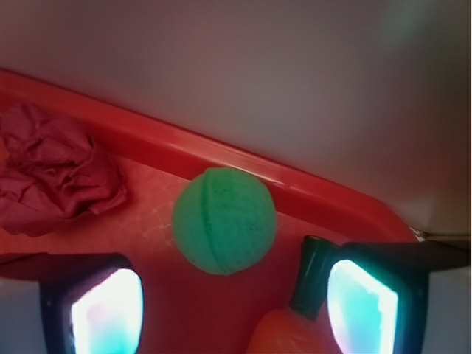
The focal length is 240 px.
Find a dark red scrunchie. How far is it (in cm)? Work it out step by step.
Location: (51, 173)
Opposite edges: (63, 116), (63, 226)
Apparent size = 226 - 116 = 110 px
Actual size ≈ 4.3 cm
Distance = focal length * actual size / apparent size = 240 * 4.3 / 110 = 9.4 cm
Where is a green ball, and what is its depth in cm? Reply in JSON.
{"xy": [225, 220], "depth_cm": 8.3}
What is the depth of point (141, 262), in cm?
11.4
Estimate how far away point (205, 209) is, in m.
0.084
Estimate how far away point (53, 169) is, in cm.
9.1
